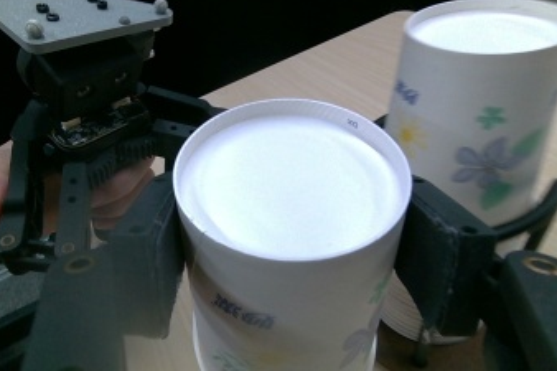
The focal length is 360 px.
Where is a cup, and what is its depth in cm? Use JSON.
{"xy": [294, 177], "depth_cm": 8.5}
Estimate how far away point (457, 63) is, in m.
0.116
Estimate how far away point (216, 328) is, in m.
0.087
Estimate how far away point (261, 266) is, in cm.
6.8
